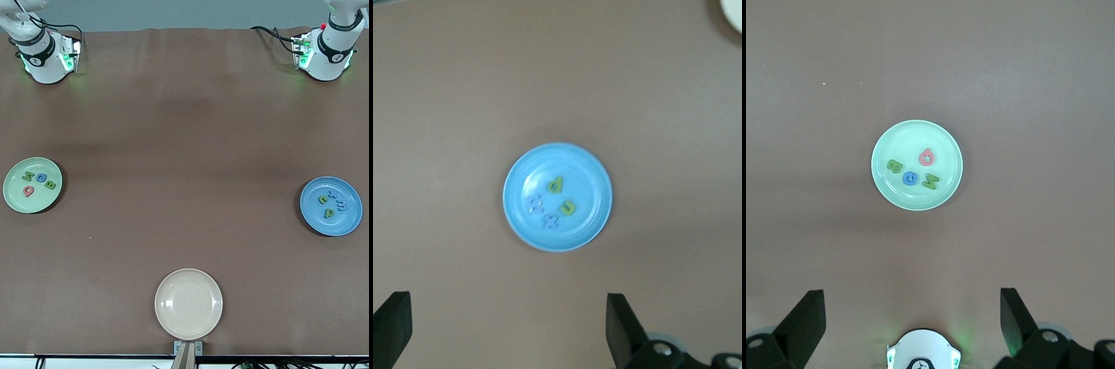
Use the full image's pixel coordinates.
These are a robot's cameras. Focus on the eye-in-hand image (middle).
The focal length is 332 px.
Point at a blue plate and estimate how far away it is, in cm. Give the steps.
Location: (582, 172)
Endpoints: (503, 197), (612, 197)
Span in the image = 612 - 503 = 109 px
True span: about 20.1 cm
Distance = focal length * true span / span in the image = 332 * 20.1 / 109 = 61.2 cm
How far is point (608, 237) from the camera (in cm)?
63.2
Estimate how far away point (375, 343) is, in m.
0.117
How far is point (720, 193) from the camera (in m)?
0.621
